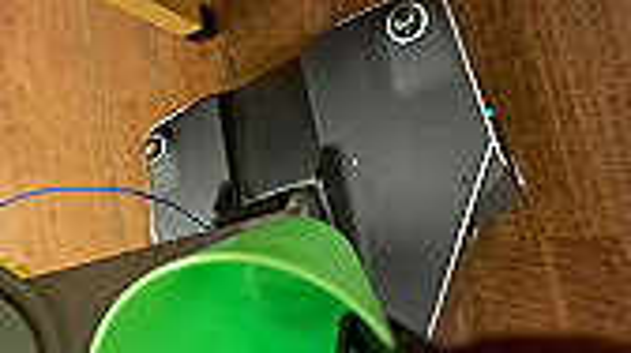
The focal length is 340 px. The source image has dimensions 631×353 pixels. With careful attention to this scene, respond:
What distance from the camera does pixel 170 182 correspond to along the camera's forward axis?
2.264 feet

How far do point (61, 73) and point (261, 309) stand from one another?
5.261 feet

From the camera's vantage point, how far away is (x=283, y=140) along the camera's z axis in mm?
591

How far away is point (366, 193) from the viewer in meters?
0.485

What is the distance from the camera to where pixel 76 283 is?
8.81 inches

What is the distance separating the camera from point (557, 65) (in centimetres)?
62.7

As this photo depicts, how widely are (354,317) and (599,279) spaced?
728mm

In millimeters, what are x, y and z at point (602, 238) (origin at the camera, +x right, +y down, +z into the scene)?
(520, 112, 611)

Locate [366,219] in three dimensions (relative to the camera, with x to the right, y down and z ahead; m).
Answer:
(0.074, 0.062, 0.486)

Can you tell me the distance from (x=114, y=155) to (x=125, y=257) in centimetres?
111.9

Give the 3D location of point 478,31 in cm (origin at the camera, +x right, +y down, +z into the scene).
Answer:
(32.8, -29.0, 67.8)

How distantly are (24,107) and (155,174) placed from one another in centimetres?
125.7

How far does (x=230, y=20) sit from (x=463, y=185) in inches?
31.96

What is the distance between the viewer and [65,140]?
1.354 metres

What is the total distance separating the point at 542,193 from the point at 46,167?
174.9cm

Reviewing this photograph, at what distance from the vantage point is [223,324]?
0.516 feet

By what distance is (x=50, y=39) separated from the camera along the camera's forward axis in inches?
54.04

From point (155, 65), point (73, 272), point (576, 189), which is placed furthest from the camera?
point (155, 65)

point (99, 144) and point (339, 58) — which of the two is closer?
point (339, 58)

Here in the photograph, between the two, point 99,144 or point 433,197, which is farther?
point 99,144

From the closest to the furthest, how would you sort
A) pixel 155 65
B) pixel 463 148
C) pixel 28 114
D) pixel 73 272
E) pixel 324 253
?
pixel 324 253 → pixel 73 272 → pixel 463 148 → pixel 155 65 → pixel 28 114

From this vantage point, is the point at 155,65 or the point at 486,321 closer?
the point at 486,321

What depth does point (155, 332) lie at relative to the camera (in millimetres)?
136
